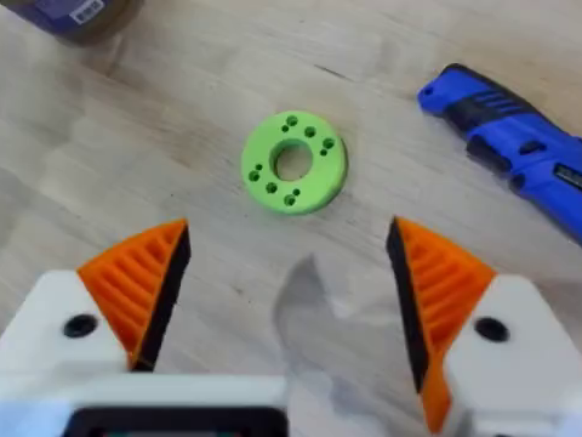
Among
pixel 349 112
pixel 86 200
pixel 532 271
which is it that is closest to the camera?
pixel 532 271

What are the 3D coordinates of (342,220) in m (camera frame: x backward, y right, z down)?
(-0.378, 0.043, 0.001)

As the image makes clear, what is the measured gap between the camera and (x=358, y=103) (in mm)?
390

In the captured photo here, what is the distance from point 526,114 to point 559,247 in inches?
4.02

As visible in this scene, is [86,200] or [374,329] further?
[86,200]

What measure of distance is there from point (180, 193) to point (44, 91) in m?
0.204

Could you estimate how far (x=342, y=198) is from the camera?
1.247 feet

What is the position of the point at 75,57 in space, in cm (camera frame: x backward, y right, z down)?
(-46.4, -23.1, -17.3)

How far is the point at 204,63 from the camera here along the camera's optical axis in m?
0.429

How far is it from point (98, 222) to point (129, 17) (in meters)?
0.219

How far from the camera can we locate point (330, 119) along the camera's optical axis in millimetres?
393

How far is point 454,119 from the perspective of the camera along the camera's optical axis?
0.348m

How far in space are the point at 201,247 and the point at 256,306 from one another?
0.074 meters

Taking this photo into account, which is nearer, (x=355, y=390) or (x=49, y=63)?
(x=355, y=390)

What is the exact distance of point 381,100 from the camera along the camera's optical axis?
1.266 feet

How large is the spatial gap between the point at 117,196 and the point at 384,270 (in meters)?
0.263

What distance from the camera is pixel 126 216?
423 mm

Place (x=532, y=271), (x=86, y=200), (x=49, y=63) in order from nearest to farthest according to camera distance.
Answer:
(x=532, y=271), (x=86, y=200), (x=49, y=63)

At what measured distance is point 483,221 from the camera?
1.162 feet

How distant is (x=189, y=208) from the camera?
409 millimetres

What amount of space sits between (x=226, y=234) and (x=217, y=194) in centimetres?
3.8

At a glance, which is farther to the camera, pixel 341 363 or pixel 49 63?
pixel 49 63

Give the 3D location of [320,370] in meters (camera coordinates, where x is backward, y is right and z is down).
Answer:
(-0.364, 0.024, 0.124)
